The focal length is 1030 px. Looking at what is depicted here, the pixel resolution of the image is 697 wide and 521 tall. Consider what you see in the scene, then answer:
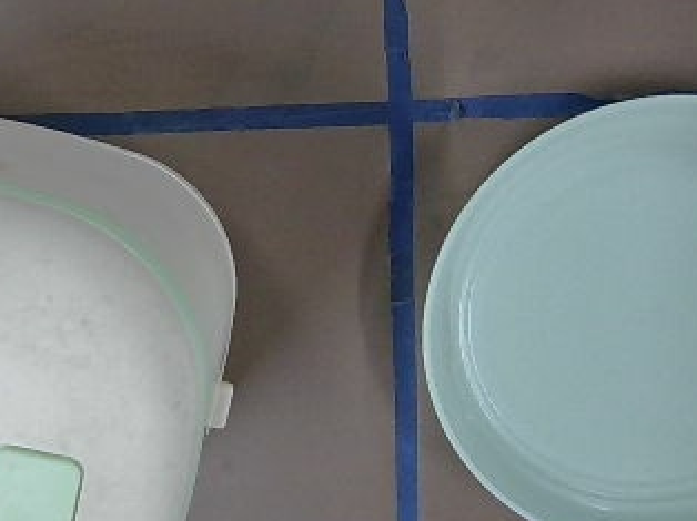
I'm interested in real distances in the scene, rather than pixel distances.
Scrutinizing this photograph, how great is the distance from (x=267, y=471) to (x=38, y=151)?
19.4 centimetres

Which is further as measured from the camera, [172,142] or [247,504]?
[247,504]

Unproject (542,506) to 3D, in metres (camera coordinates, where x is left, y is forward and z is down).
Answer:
(-0.085, 0.457, 0.108)

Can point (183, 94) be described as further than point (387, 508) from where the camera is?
No

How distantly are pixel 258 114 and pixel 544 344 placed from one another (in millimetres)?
158

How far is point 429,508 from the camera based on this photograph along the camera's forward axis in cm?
48.0

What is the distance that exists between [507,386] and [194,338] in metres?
0.19

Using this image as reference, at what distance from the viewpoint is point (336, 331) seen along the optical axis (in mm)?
460

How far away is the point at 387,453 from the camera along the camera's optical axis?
47.4 centimetres

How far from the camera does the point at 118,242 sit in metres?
0.29

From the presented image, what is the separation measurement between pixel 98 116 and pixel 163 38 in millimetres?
44

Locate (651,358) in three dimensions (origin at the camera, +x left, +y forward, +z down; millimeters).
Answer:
(-131, 451, 42)

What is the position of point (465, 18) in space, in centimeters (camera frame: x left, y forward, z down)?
(-4.8, 42.5, -10.1)

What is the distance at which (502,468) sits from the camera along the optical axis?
0.45 meters

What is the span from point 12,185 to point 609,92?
0.25 metres

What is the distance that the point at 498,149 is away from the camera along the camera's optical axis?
43.9 centimetres

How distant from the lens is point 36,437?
27.5 centimetres

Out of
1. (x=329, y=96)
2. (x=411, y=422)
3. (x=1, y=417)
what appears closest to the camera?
(x=1, y=417)

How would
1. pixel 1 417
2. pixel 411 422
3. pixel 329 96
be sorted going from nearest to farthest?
pixel 1 417 → pixel 329 96 → pixel 411 422

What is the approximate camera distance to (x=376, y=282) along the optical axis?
45.4 cm

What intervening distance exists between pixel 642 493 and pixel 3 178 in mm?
311

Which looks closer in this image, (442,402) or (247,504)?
(442,402)

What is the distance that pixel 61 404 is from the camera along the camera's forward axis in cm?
27.4
